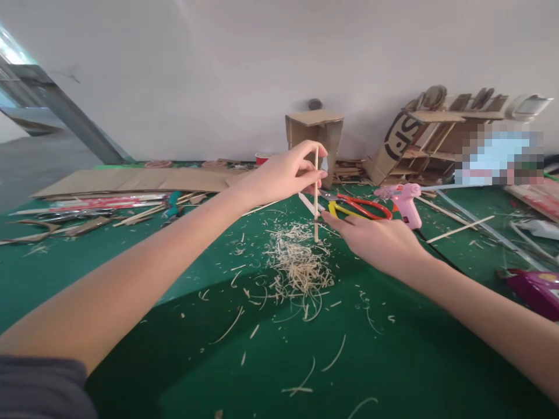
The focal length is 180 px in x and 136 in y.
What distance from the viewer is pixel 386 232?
20.4 centimetres

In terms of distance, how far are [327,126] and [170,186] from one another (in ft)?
1.24

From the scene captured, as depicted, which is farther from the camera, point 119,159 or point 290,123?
point 119,159

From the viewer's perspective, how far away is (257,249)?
0.978 feet

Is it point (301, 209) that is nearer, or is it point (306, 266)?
point (306, 266)

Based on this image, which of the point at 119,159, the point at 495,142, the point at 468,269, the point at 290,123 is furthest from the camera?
the point at 119,159

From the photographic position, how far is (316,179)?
0.24m

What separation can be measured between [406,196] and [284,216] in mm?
223

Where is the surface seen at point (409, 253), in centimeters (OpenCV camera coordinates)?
(14.5, 6.5, 19.0)

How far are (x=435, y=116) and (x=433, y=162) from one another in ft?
0.57

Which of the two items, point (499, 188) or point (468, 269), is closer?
point (468, 269)

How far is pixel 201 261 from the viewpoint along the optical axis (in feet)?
0.95

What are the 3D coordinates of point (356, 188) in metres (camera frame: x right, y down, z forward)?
(0.195, -0.071, 0.444)

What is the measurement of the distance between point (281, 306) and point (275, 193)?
17.8 cm

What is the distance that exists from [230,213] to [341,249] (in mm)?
194

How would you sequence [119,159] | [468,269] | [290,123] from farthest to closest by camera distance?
1. [119,159]
2. [290,123]
3. [468,269]

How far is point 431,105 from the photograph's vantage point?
0.30 m

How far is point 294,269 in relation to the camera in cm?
25.6

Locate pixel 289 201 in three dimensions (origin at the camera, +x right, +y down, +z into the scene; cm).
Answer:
(2.3, -2.3, 40.4)

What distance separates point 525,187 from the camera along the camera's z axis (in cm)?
37.7

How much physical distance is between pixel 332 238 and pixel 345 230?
81 mm

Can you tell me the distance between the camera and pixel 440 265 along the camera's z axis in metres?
0.18

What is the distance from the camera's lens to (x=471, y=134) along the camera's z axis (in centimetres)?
41.9
